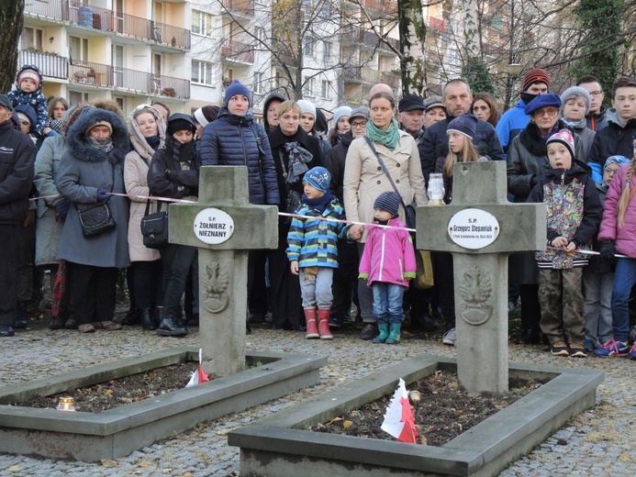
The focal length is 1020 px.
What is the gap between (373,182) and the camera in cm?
1076

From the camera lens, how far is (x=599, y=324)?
10.0 metres

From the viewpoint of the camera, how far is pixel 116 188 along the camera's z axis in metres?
11.4

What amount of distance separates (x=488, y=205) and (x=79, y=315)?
590 centimetres

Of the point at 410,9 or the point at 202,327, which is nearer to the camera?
the point at 202,327

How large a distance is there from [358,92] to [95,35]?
588 inches

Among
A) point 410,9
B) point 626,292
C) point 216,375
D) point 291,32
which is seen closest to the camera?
point 216,375

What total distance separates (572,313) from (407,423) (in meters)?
4.45

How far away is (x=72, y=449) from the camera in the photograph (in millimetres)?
6105

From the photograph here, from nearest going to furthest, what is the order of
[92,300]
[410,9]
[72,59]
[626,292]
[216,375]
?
[216,375], [626,292], [92,300], [410,9], [72,59]

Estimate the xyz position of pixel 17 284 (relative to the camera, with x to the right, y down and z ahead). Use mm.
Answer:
(-3382, 522, 11516)

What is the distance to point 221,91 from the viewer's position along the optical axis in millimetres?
53625

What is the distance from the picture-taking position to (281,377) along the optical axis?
782 cm

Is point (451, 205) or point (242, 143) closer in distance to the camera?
point (451, 205)

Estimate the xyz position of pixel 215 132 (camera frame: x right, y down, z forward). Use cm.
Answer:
(-110, -113, 1094)

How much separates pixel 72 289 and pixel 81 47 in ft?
132

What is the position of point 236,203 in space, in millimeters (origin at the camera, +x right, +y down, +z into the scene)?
(-621, -268, 7762)

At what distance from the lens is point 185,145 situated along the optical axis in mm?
11148

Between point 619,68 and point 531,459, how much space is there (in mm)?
15070

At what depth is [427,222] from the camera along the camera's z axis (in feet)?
23.9

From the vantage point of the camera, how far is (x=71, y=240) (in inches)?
440

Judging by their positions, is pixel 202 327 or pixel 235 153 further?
pixel 235 153

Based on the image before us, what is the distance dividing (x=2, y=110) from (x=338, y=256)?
3.93 m
